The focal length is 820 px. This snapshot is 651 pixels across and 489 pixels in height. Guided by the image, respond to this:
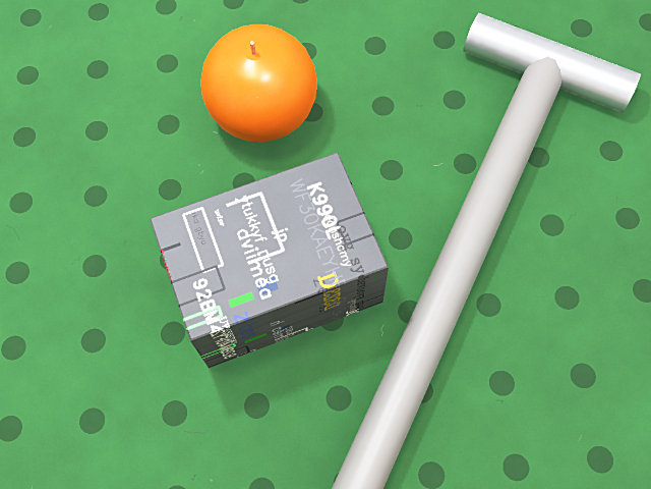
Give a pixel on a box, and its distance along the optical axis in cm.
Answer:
(271,259), 43.2 cm

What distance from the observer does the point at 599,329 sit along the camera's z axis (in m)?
0.480

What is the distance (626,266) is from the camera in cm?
49.4

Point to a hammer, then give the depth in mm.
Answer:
(475, 227), 478 mm

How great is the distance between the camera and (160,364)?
47.7 cm

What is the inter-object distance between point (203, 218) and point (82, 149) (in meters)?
0.137

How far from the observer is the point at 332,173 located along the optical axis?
44.9cm

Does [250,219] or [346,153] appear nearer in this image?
[250,219]

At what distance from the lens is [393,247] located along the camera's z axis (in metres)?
0.501

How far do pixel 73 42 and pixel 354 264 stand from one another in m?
0.273

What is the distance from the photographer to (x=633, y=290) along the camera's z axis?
0.488 metres

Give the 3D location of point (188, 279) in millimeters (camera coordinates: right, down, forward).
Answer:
(-72, 18, 428)

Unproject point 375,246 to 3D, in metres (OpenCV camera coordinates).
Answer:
(0.027, 0.001, 0.433)

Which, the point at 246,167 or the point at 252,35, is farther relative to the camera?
the point at 246,167

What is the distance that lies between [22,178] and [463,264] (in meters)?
0.284

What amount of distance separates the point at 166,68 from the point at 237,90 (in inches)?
3.91

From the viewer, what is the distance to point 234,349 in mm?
461

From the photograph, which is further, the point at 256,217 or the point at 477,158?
the point at 477,158

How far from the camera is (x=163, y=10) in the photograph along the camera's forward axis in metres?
0.568
